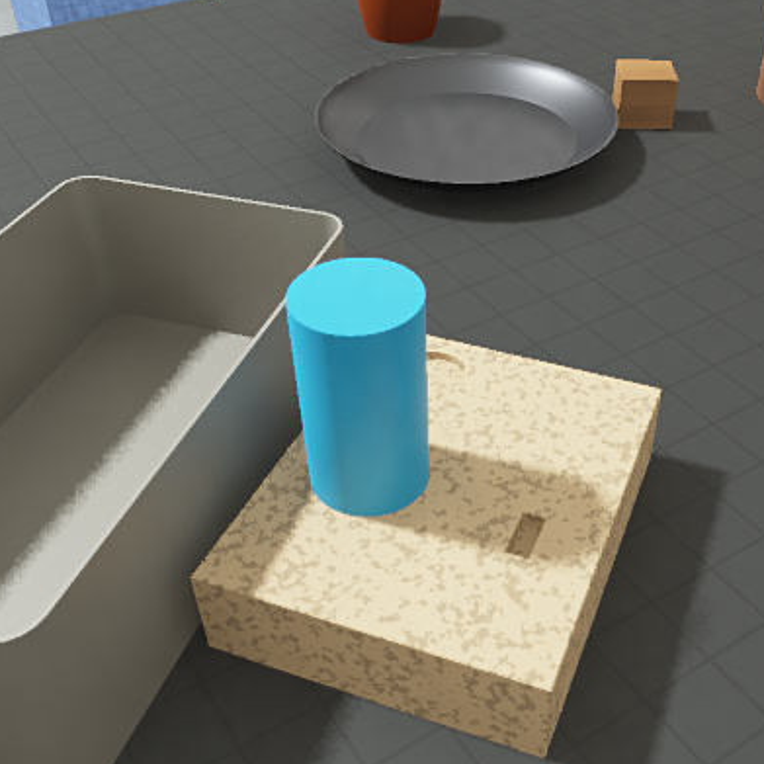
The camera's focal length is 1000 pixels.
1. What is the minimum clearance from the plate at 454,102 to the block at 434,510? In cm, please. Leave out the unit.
13.7
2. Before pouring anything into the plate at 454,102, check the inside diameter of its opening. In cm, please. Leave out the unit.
16.3
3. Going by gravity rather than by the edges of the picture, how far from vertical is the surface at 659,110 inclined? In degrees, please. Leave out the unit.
0
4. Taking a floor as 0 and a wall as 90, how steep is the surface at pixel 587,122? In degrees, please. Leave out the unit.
33
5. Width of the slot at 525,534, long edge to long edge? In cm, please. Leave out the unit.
0.7
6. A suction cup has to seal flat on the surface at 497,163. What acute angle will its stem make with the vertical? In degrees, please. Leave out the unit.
0
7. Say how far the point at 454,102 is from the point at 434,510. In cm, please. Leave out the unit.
36.3
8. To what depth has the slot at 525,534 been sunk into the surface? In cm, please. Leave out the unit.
0.5
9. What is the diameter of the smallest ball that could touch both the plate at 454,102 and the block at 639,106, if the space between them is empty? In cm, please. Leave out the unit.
0.6
